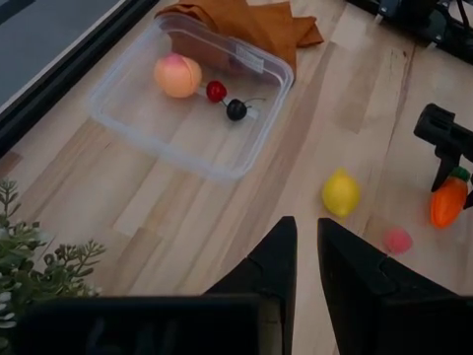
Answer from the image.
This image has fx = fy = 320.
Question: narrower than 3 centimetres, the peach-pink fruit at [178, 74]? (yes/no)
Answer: no

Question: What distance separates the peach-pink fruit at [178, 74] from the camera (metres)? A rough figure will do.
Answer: Around 0.36 metres.

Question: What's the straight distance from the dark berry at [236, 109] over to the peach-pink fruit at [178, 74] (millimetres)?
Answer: It comes to 76 millimetres.

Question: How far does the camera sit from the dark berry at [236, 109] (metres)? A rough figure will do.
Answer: It's roughly 0.39 metres from the lens.

